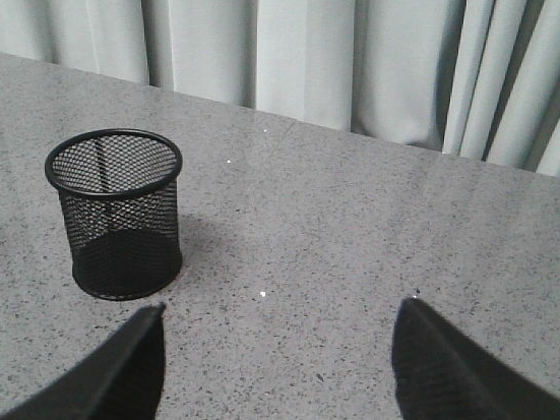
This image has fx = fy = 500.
From where the picture was taken, the spot at pixel x=439, y=158 is about 58.3cm away.
The distance from the camera to the spot at pixel x=12, y=405 is 29.7cm.
The depth of the spot at pixel x=170, y=30 is 63.1cm.
